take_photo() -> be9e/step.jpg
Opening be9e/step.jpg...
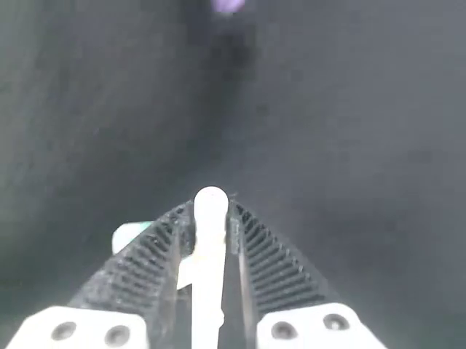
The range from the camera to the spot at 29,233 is 243 millimeters.
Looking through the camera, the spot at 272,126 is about 265 millimeters away.
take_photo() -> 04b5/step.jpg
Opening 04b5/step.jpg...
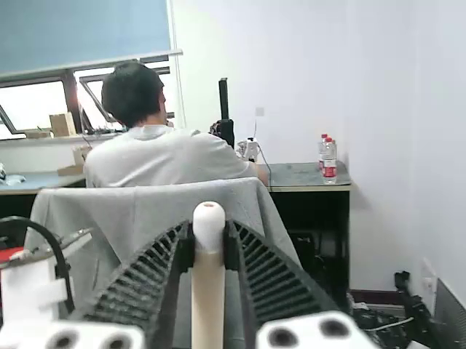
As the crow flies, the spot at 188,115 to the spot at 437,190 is 1444 millimeters.
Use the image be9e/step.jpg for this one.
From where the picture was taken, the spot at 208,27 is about 262 millimeters away.
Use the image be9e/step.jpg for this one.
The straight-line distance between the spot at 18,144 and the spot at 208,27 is 170 millimeters.
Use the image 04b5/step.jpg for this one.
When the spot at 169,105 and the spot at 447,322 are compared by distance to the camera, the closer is the spot at 447,322.
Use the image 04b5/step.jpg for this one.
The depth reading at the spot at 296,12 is 1779 millimeters.
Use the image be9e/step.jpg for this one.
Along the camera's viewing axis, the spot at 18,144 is 245 millimeters out.
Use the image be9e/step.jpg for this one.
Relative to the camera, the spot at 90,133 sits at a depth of 250 millimeters.
